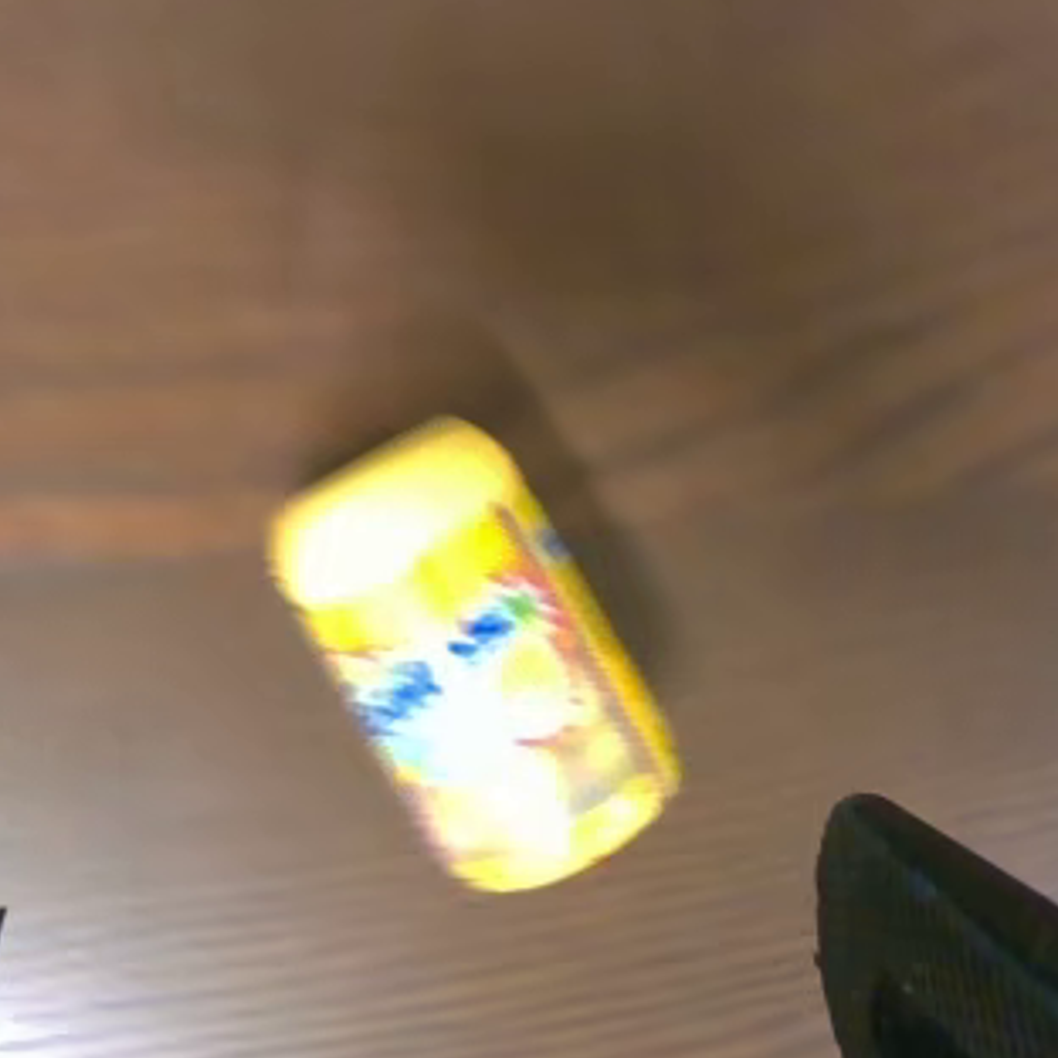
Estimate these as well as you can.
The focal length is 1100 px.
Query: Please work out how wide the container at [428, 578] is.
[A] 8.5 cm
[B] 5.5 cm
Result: B
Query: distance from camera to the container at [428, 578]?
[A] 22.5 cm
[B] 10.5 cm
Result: A
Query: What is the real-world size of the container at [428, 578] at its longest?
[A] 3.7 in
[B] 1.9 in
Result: A
